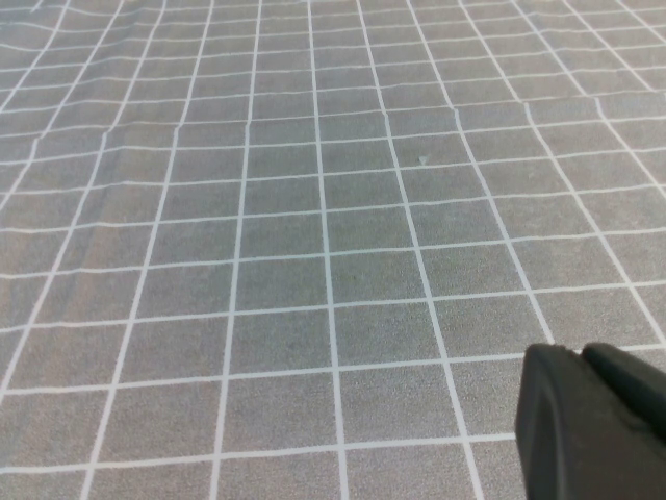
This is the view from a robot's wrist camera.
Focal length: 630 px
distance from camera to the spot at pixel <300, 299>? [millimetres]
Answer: Roughly 308 mm.
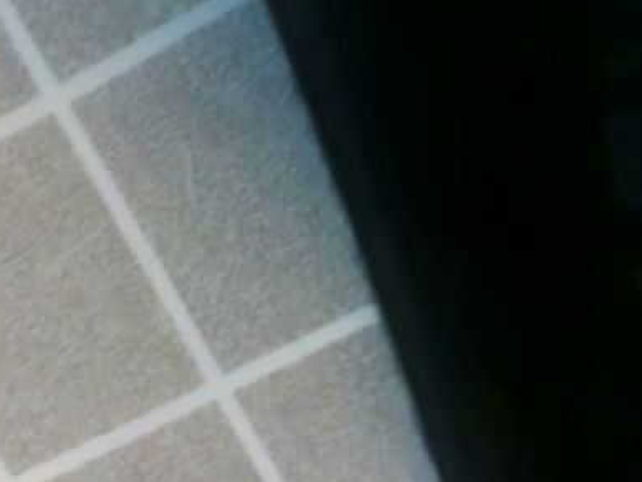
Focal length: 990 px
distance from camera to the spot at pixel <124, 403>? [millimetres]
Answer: Roughly 150 mm.
